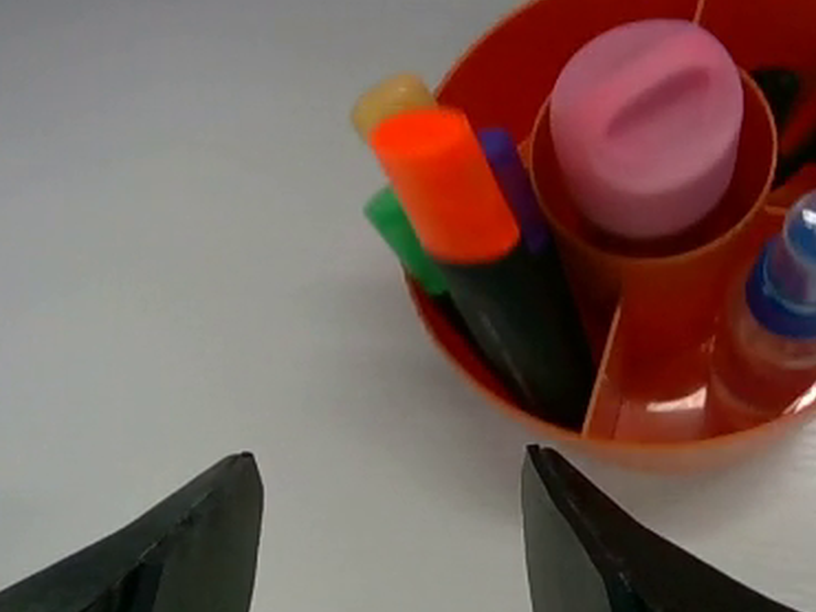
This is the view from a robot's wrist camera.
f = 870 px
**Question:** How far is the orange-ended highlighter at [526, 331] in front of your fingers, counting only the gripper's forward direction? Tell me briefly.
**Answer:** 6.4cm forward.

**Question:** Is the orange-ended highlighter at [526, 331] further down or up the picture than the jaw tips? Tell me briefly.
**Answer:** The orange-ended highlighter at [526, 331] is further up in the picture.

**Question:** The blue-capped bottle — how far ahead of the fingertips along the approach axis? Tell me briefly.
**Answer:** I'd say 5.4cm.

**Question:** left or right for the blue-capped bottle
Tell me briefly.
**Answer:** That's right.

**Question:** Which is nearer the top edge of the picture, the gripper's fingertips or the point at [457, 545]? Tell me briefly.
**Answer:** The gripper's fingertips are closer to the top edge than the point at [457, 545].

